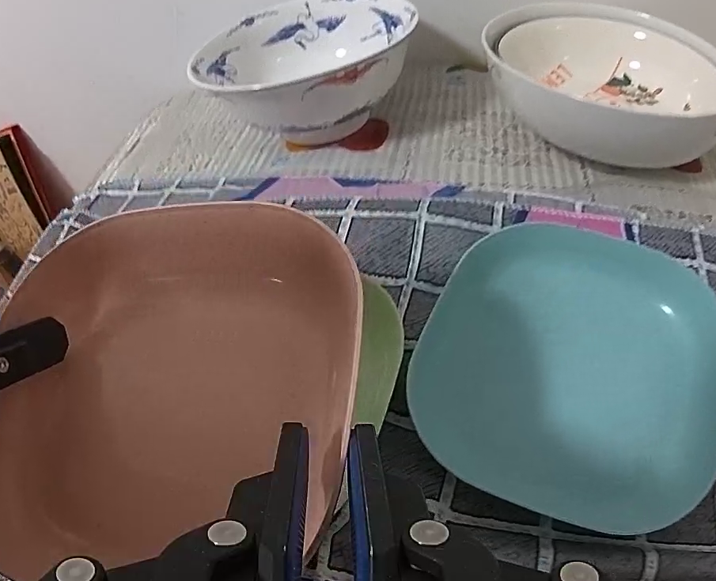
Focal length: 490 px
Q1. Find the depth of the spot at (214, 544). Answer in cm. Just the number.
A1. 6.9

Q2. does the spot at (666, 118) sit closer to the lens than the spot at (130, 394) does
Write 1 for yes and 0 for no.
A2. 0

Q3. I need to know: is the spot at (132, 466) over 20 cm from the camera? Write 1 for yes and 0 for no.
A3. 0

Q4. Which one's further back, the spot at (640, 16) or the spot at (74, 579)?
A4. spot at (640, 16)

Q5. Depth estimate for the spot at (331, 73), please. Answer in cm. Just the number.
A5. 28.1

